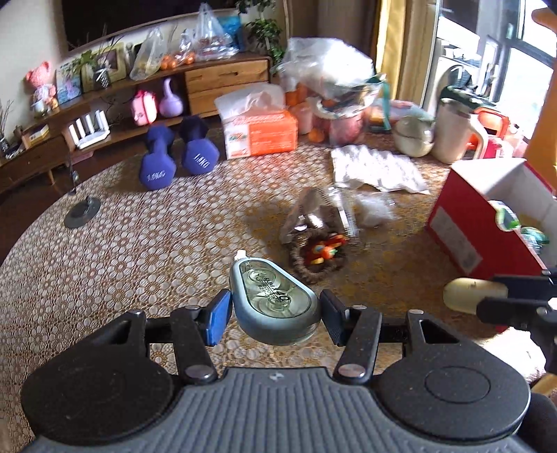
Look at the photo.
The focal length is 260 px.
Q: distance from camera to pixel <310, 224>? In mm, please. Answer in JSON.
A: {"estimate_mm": 322}
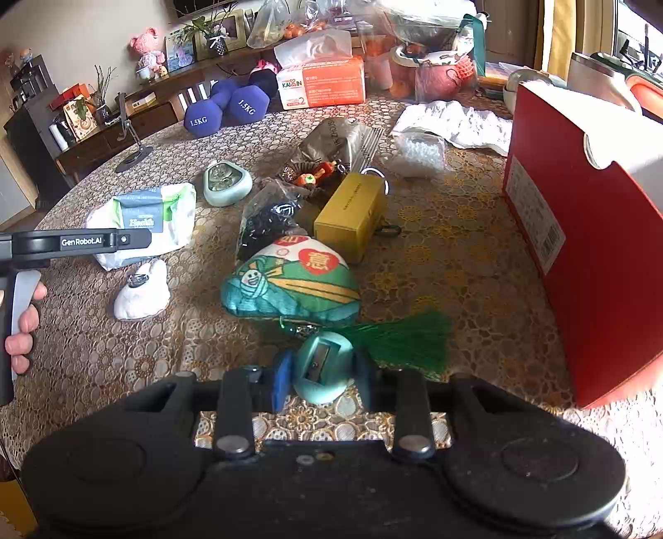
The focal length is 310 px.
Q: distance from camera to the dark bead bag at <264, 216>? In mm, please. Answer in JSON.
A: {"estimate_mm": 204}
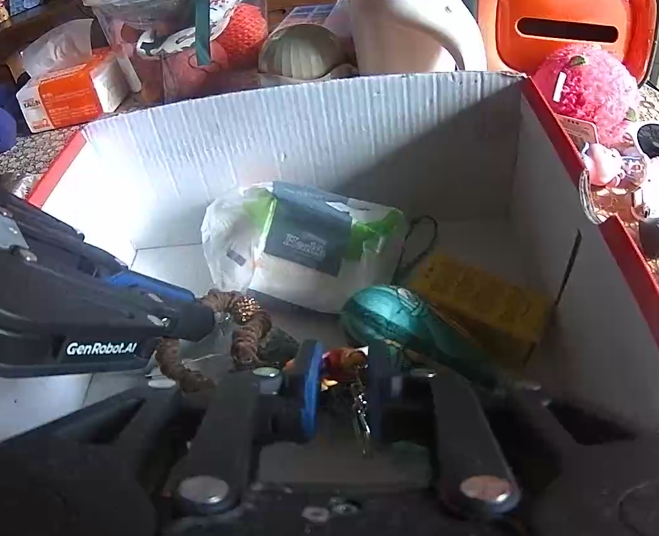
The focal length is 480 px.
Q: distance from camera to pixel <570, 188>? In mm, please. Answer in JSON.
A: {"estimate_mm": 189}
